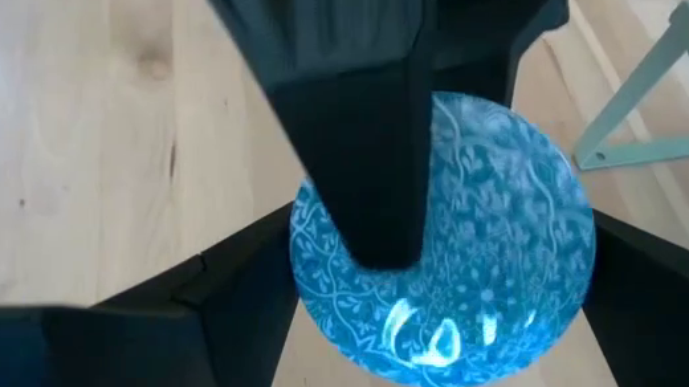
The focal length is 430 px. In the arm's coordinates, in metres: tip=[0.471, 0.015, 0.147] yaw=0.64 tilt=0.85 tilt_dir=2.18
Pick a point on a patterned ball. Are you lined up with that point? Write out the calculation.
Patterned ball: at (456, 241)
Spot straight below the gripper: (441, 220)
Offset right in the image ~ -0.001 m
Offset up in the image ~ -0.012 m
Image right, in the arm's axes = (cos(yaw), sin(yaw)) = (cos(0.64), sin(0.64)) = (0.802, 0.597)
Image up, in the arm's axes = (-sin(yaw), cos(yaw)) = (-0.597, 0.802)
Move = offset right * image right + offset up * image up = -0.001 * (0.802, 0.597) + (-0.012) * (-0.597, 0.802) = (0.006, -0.010) m
Goal = tip + move = (0.471, 0.015) + (0.006, -0.010) = (0.477, 0.005) m
Length of the move = sqrt(0.006**2 + (-0.010)**2) = 0.012 m
Lined up (within 0.02 m)? 0.012 < 0.02, so yes
